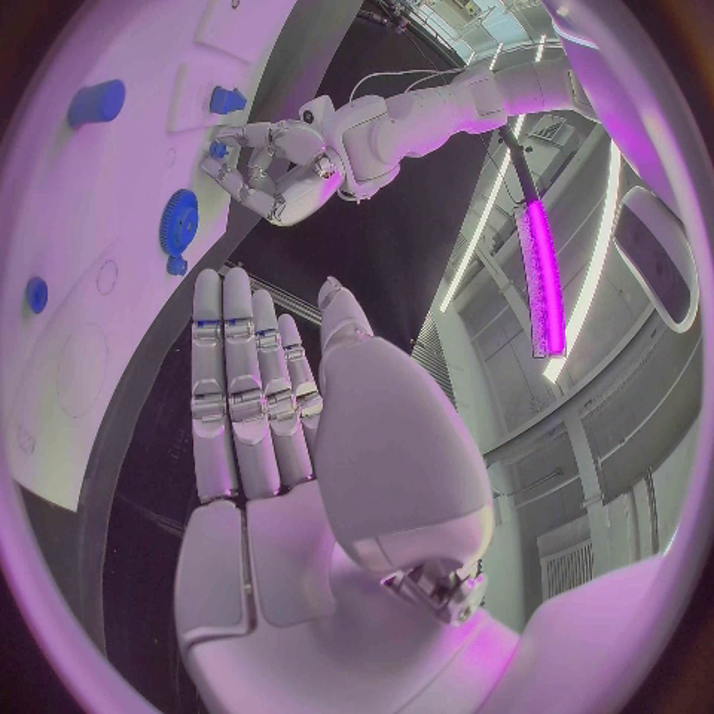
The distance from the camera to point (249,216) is 0.41m.
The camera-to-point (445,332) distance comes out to 2.26m.
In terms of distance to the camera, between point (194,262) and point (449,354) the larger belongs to point (449,354).
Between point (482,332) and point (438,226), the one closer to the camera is point (438,226).
